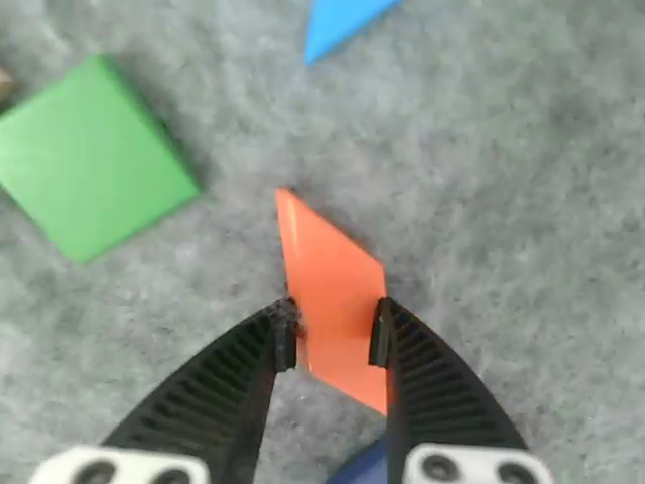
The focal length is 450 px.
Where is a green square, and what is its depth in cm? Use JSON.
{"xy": [91, 186], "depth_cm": 10.4}
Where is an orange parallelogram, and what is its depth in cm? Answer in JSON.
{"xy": [333, 278], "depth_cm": 12.1}
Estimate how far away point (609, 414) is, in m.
0.152
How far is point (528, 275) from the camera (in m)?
0.132
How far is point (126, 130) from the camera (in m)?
0.101
